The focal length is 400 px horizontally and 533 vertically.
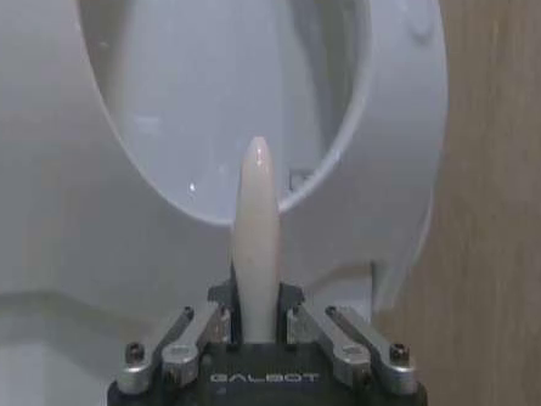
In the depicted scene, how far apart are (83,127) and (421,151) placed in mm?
223

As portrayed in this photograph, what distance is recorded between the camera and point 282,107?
37.1 cm

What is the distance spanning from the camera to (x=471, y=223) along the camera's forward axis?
666 millimetres

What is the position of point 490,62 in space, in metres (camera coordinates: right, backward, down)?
(0.347, -0.645, -0.168)

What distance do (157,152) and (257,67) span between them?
4.41 inches

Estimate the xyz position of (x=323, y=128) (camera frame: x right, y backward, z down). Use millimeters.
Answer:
(49, -374, -53)

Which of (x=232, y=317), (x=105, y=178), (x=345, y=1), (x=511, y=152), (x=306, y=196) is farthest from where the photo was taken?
(x=511, y=152)

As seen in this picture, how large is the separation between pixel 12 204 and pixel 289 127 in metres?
0.25

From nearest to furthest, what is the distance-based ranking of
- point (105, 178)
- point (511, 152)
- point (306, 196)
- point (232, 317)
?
point (232, 317) < point (105, 178) < point (306, 196) < point (511, 152)

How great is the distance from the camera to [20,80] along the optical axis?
17.1 centimetres

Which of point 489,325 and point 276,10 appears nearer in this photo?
point 276,10

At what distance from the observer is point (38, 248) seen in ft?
0.62

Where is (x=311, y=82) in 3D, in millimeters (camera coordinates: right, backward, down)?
(39, -375, -86)

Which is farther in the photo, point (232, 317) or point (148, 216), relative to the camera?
point (148, 216)

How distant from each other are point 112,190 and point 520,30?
640 millimetres

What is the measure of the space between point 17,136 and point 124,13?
0.539 feet

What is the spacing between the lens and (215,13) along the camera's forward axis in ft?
1.14

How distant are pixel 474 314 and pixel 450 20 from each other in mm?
377

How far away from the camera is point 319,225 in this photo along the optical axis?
0.27 metres

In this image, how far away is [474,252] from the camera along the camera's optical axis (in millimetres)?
660

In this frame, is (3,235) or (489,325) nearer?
(3,235)

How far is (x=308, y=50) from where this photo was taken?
0.38 meters

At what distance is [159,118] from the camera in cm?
31.8
